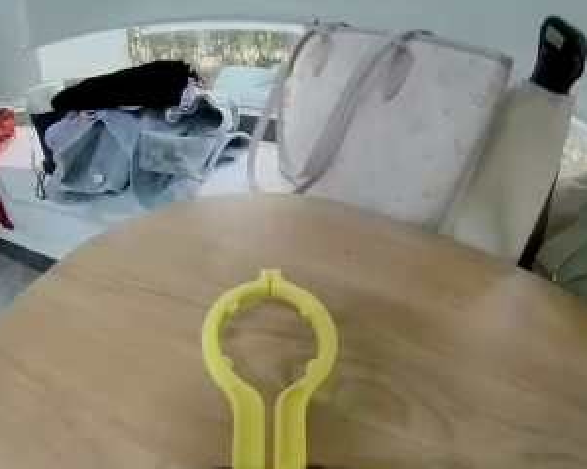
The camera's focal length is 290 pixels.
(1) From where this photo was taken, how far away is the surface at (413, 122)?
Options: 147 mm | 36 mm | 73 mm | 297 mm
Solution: 297 mm
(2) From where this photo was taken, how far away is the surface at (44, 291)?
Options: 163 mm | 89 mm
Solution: 163 mm
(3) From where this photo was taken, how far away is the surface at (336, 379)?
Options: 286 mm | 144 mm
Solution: 144 mm
